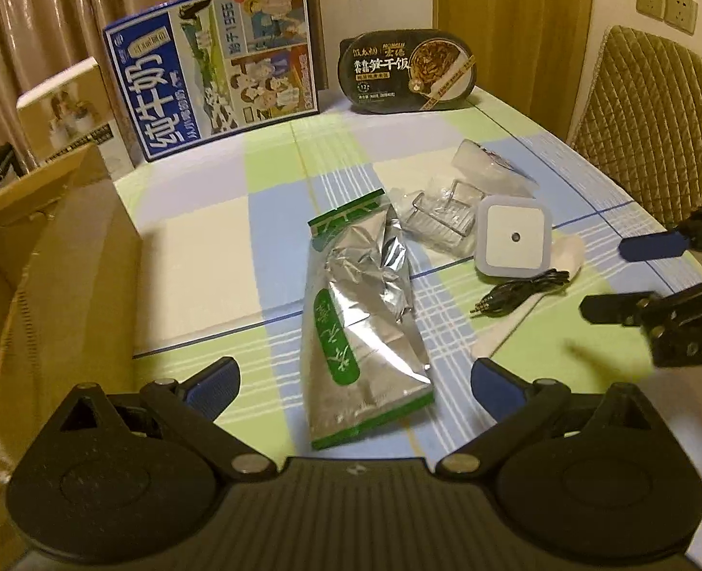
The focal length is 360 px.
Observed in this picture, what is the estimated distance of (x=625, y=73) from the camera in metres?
0.54

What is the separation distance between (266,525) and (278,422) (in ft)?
0.59

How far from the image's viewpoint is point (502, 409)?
0.10 metres

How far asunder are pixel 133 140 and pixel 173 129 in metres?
0.07

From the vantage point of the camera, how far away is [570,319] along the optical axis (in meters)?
0.25

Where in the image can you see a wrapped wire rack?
(440, 219)

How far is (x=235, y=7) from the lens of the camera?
33.9 centimetres

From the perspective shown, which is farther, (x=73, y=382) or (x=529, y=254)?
(x=529, y=254)

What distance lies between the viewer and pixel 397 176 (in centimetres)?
37.9

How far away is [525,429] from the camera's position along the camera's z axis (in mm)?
69

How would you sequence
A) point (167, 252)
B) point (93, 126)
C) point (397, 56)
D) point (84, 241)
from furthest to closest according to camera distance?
point (397, 56)
point (93, 126)
point (167, 252)
point (84, 241)

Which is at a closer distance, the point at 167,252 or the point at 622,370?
the point at 622,370

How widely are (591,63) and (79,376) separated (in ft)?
3.74

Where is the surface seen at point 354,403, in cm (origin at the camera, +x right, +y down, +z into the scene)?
(0.2, 6.7, 19.8)

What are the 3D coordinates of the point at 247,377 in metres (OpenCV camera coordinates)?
(-0.072, 0.064, 0.238)

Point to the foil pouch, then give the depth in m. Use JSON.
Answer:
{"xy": [363, 323], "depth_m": 0.211}

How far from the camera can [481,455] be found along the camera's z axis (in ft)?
0.20

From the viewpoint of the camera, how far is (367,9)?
2.454ft

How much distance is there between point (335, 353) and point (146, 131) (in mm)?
434
